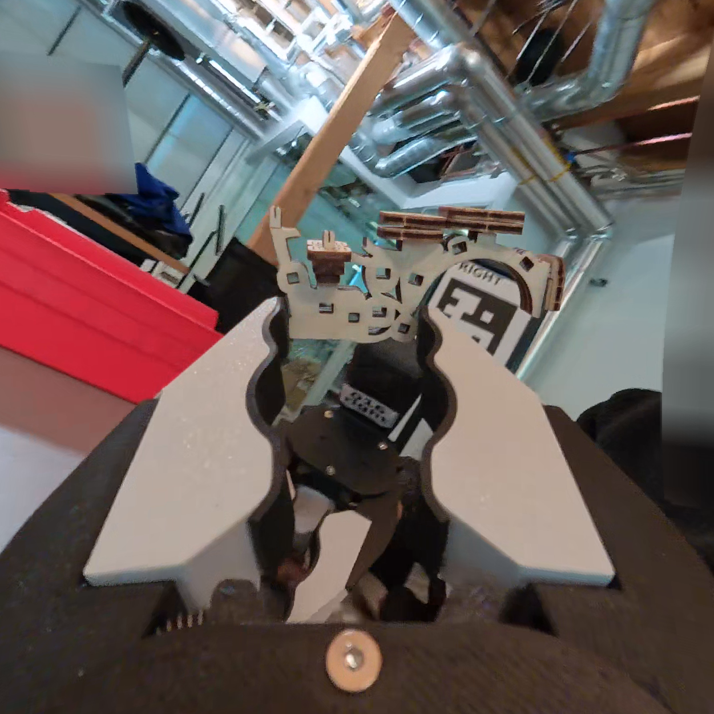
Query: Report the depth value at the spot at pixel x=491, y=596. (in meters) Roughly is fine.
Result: 0.06 meters
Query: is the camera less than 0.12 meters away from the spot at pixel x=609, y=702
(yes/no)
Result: yes
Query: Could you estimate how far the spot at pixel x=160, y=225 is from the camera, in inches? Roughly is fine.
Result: 67 inches
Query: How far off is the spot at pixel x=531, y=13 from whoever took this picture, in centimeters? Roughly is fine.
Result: 301 centimeters
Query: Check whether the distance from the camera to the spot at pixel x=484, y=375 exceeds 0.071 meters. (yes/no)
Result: yes
